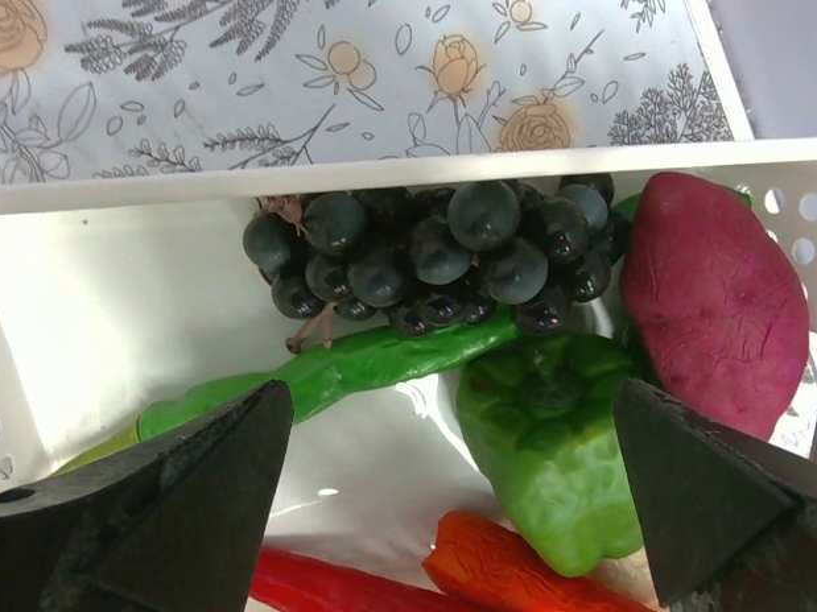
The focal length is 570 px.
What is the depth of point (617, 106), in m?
0.215
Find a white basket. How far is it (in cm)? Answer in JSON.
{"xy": [417, 169], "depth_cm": 12.9}
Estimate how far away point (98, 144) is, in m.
0.185
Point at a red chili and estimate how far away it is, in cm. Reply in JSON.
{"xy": [338, 594], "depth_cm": 22.9}
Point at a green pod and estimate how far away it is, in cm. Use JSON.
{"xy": [338, 376], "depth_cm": 20.4}
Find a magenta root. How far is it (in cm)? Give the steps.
Pixel: (714, 304)
Endpoints: (624, 268), (808, 338)
Size in the image = sqrt((808 - 624)^2 + (338 - 268)^2) = 197 px
Actual size ≈ 5.9 cm
Distance = focal length * actual size / size in the image = 570 * 5.9 / 197 = 17.1 cm
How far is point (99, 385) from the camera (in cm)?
20.8
